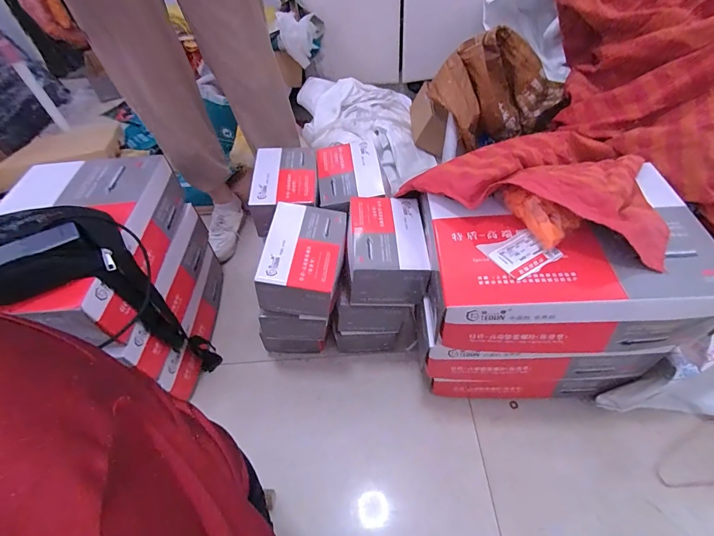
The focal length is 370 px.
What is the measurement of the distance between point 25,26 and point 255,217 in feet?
4.741

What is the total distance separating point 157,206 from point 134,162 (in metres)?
0.111

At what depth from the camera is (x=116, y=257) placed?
0.574 m

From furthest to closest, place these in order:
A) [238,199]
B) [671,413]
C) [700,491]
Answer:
[238,199], [671,413], [700,491]

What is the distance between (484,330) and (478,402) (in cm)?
32.2

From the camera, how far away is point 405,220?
678mm

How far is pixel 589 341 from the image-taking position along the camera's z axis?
538 millimetres

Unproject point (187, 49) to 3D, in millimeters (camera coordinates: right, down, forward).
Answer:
(-560, -724, 1231)

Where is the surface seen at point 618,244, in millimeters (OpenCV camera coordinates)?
(375, -33, 532)

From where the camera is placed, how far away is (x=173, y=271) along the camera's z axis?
0.765 meters

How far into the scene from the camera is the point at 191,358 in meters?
0.848

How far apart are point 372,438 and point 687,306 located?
0.578 m

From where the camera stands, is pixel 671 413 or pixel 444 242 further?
pixel 671 413

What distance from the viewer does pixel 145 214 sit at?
68.9cm

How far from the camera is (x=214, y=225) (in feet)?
3.564

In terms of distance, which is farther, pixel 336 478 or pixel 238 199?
pixel 238 199

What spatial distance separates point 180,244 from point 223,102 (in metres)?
0.543

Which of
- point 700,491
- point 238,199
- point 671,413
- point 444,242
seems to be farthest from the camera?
point 238,199

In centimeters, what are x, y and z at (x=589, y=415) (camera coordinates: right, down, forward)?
(46.4, 29.5, 74.4)

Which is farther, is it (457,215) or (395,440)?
(395,440)

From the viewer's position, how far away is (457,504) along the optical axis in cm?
68.9

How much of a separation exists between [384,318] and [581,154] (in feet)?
1.546

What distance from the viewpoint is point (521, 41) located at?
754mm
